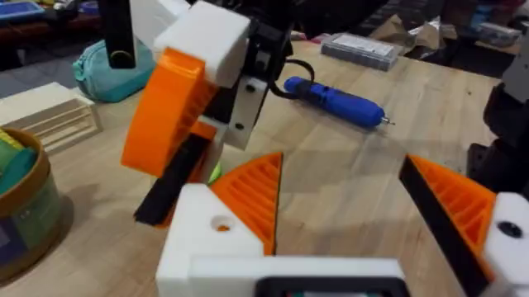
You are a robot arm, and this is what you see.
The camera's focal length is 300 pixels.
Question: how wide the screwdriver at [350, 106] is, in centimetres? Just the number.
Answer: 4.5

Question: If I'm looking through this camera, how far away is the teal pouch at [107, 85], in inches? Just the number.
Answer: 21.3

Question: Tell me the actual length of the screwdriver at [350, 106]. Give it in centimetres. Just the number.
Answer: 21.9

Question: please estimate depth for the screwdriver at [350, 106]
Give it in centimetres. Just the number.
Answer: 53.6

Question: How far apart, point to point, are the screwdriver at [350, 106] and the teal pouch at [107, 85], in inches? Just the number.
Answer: 17.1

